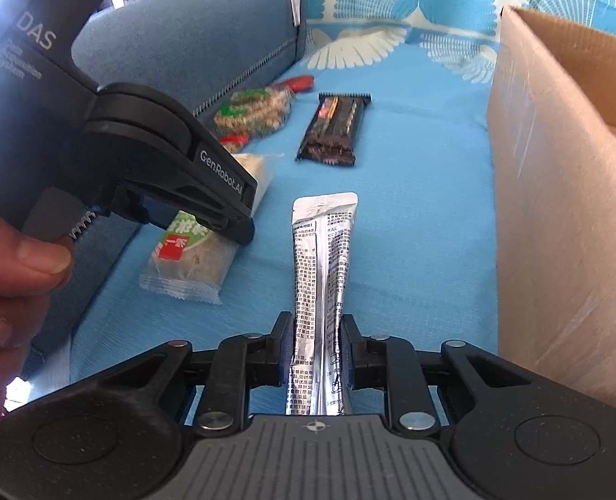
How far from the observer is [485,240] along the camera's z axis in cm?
22.1

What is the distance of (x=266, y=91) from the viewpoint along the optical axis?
354 millimetres

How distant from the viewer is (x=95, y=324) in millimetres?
211

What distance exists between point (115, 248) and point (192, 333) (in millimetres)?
108

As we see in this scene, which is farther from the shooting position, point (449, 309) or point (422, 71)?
point (422, 71)

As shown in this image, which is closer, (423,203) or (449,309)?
(449,309)

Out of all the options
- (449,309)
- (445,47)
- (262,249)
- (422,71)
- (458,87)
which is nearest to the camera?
(449,309)

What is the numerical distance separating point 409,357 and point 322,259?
0.079 m

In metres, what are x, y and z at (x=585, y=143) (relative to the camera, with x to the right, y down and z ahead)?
(0.093, -0.035, 0.082)

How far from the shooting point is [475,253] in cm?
21.5

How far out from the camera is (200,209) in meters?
0.145

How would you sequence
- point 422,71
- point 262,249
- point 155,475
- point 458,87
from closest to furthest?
1. point 155,475
2. point 262,249
3. point 458,87
4. point 422,71

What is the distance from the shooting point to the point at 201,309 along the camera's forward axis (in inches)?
8.40

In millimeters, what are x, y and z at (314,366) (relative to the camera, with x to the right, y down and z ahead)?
(2, 42, 120)

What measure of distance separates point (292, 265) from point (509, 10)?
29.1cm

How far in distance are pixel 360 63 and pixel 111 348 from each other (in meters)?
0.465

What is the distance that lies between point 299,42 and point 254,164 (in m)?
0.386

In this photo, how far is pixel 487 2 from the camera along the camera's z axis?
37.3 centimetres

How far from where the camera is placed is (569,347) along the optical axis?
80 mm

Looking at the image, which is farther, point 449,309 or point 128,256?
point 128,256

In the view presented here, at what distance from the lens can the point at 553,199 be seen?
0.372ft

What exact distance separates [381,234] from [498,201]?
0.093 m

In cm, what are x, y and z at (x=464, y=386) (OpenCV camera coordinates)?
(3.5, 3.1, 6.8)
